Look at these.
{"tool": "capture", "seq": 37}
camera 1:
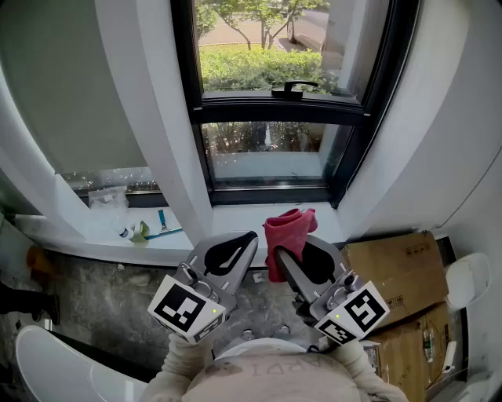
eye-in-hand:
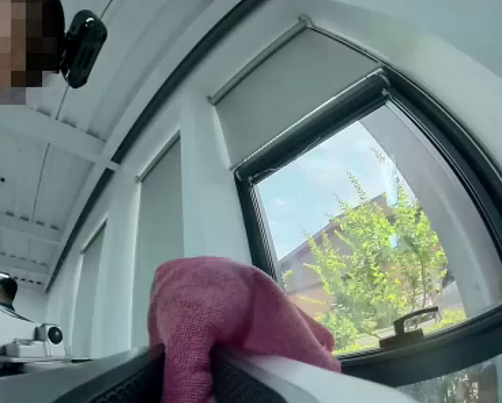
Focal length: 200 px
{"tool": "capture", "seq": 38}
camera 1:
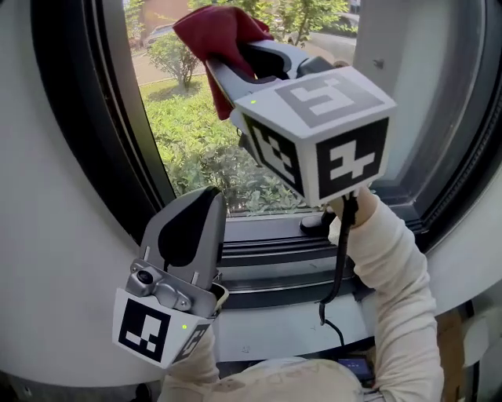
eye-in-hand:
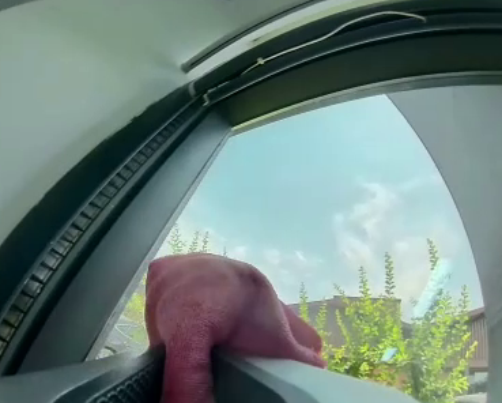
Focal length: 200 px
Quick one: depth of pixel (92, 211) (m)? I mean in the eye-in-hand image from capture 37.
About 1.96 m
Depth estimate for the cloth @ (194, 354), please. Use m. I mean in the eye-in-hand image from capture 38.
About 0.08 m
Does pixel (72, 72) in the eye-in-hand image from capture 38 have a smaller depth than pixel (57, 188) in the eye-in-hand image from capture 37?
Yes
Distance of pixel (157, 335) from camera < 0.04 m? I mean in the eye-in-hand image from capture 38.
No
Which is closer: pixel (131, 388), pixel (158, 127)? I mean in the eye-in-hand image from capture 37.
Pixel (131, 388)
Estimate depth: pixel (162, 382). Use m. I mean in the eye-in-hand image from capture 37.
About 0.07 m
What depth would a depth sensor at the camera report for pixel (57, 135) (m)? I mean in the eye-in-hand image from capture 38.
About 0.17 m
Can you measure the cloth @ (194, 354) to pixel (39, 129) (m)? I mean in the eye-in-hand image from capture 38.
About 0.27 m
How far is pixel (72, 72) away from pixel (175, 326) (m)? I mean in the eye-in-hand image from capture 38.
About 0.32 m
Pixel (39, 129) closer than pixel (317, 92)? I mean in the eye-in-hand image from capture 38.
Yes
